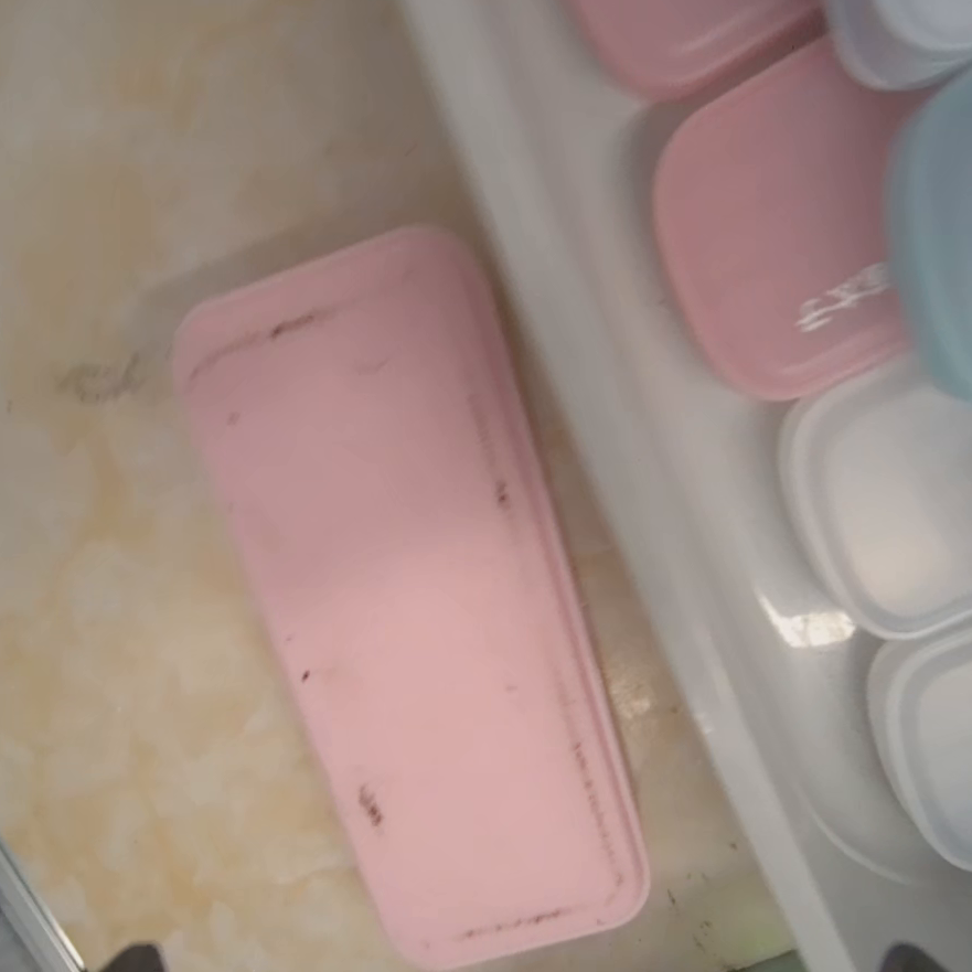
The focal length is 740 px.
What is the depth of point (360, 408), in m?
0.198
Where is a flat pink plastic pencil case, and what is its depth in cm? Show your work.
Position in the image: (413, 602)
Opposite edges: (305, 263), (553, 945)
Apparent span = sqrt((553 - 305)^2 + (945 - 263)^2) = 726 px
Actual span ≈ 20.0 cm
Distance from the camera = focal length * actual span / apparent span = 740 * 20.0 / 726 = 20.4 cm
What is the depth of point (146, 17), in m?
0.204
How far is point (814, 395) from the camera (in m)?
0.204
